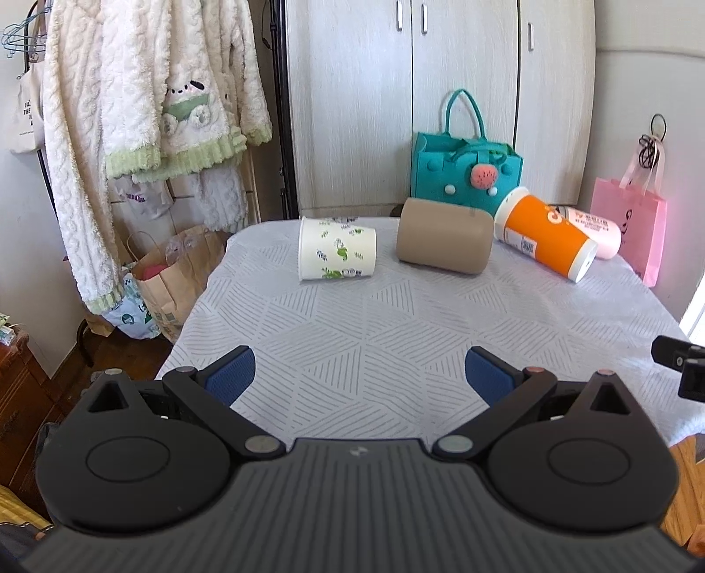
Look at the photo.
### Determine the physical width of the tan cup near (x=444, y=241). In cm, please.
7.4 cm

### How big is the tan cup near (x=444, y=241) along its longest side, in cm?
10.6 cm

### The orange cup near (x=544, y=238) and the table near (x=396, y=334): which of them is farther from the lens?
the orange cup

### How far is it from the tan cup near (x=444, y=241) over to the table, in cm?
12.1 cm

